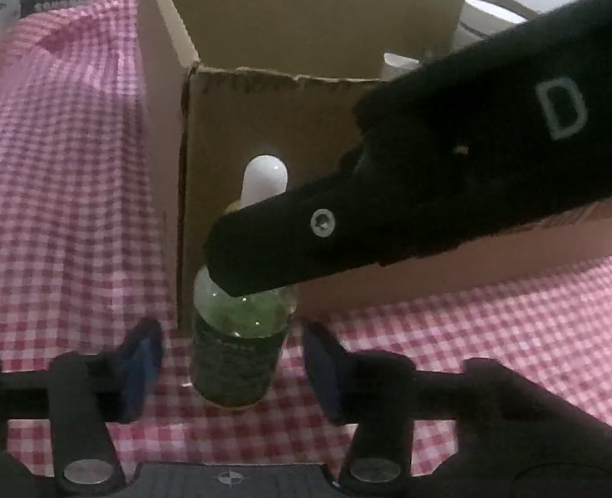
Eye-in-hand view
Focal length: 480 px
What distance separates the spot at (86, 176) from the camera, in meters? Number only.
0.240
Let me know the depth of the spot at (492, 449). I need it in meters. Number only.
0.068
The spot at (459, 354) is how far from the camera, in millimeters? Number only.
205
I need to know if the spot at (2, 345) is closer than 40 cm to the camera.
yes
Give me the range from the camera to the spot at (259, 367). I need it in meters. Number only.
0.145
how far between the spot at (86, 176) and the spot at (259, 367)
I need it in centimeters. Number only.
15.9
